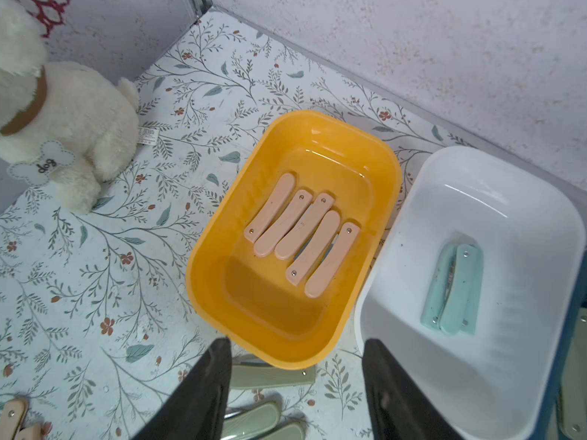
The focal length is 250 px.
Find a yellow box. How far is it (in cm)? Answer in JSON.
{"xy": [283, 325], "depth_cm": 29.1}
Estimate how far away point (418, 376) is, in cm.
27.1
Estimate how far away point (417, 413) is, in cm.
6.1
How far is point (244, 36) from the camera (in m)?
0.438
